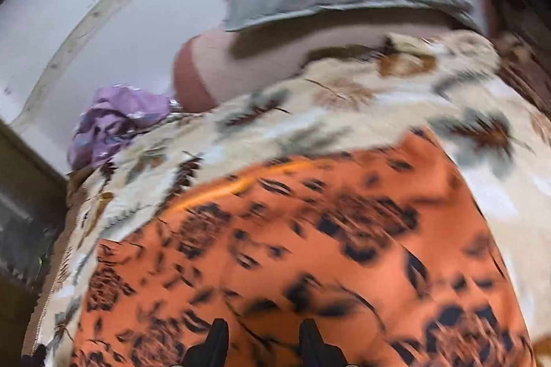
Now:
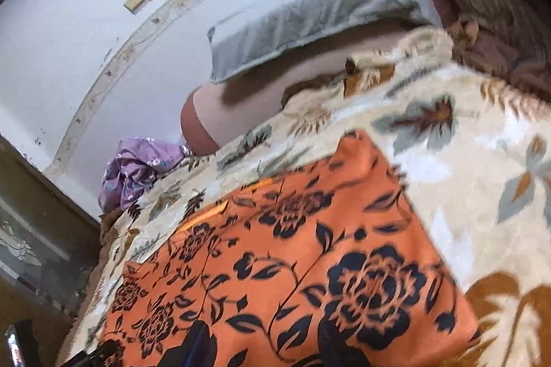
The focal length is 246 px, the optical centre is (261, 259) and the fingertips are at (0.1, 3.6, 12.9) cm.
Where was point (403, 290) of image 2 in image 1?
[496, 358]
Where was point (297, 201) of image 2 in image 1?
[362, 207]
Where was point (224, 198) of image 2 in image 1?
[239, 173]
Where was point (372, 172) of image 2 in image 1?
[456, 195]
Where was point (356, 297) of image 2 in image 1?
[451, 360]
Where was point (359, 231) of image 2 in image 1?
[457, 280]
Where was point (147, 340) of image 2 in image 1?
out of view
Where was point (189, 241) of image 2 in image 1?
[189, 225]
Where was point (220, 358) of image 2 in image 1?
out of view
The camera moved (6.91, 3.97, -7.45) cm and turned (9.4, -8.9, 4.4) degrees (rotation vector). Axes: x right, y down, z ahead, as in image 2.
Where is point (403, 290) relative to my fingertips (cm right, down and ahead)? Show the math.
Match in image 1: (496, 358)
Lens distortion: too large to triangulate
Depth ≈ 12.8 cm
Right of the camera ≈ 8.4 cm
Down from the camera ≈ 1.8 cm
From the fingertips = (right, down, depth) - fingertips = (8.4, 1.8, 12.8) - (0.1, 3.6, 12.9) = (8.3, -1.8, -0.1) cm
Is that point where the fingertips would close? no
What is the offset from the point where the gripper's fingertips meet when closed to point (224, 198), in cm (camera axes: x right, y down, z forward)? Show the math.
Match in image 1: (239, 173)
Lens distortion: small
Corrected for the turn = (239, 173) rotated by (-9.4, 8.9, -4.4) degrees = (273, 217)
Parallax in x = 273 - 224 = 49 px
Pixels from centre = 273 - 261 = 12 px
Depth = (focal length · move right - pixels from centre · move ahead) / parallax = (246 · 6.91 - 12 · (-7.45)) / 49 = (1699.86 - (-89.4)) / 49 = 1789.26 / 49 = 36.5 cm
Right of the camera ≈ -5.7 cm
Down from the camera ≈ -9.4 cm
From the fingertips = (right, down, depth) - fingertips = (-5.7, -9.4, 36.5) - (0.1, 3.6, 12.9) = (-5.8, -13.0, 23.6) cm
Is that point where the fingertips would close? no
